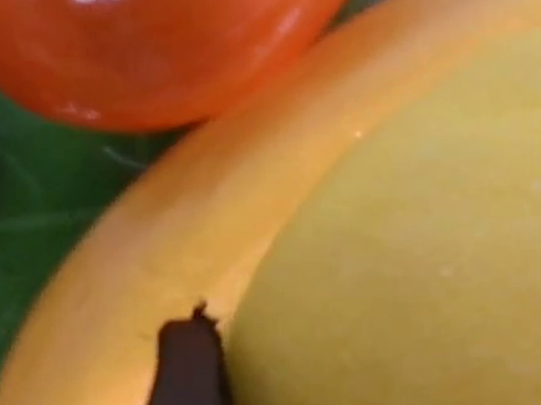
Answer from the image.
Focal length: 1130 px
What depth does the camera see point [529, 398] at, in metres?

Around 0.100 metres.

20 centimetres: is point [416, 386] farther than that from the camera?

No

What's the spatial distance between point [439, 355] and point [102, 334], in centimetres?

~9.2 centimetres

